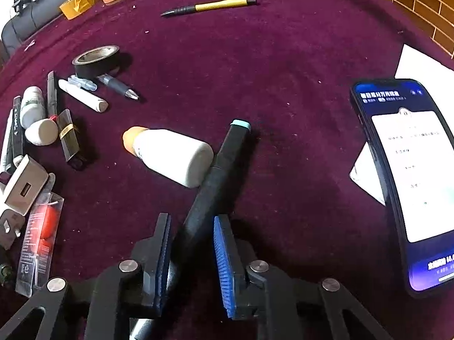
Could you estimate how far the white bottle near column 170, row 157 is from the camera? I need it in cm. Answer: 13.5
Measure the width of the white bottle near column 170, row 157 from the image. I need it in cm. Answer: 2.7
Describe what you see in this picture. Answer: A black gripper reaches over a dark purple cloth towards a long black stick-like object, with a white bottle with an orange cap, a lit phone, a roll of tape, pens and other small items around it.
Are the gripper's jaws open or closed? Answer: They are open.
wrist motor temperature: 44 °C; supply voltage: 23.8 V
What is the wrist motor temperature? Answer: 44 °C
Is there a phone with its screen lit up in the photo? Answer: Yes, a phone with a lit screen is on the right.
